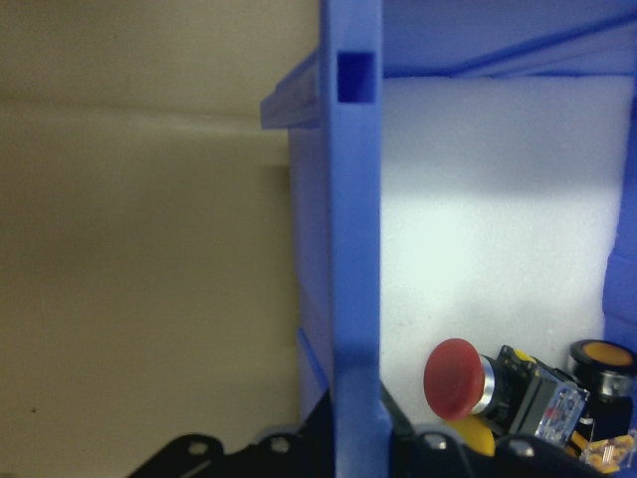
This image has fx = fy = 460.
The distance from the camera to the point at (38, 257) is 28 centimetres.
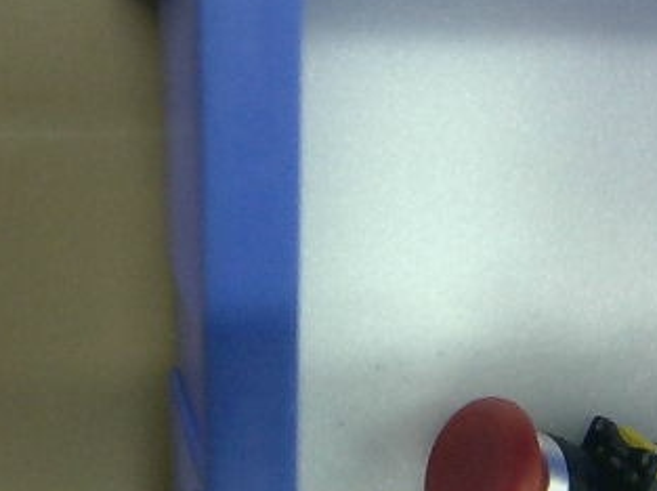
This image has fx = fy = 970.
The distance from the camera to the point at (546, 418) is 29 centimetres.
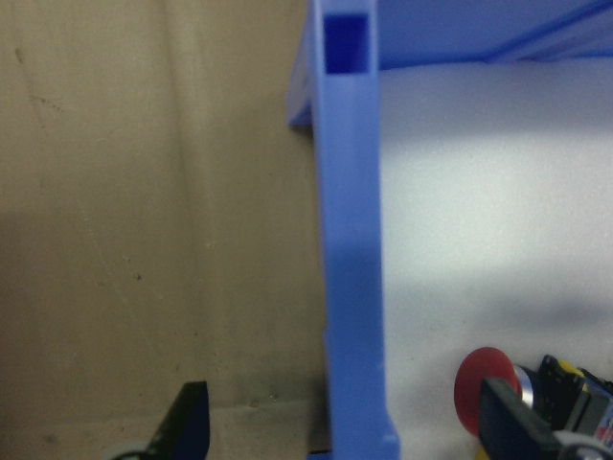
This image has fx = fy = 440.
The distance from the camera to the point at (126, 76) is 20 centimetres.
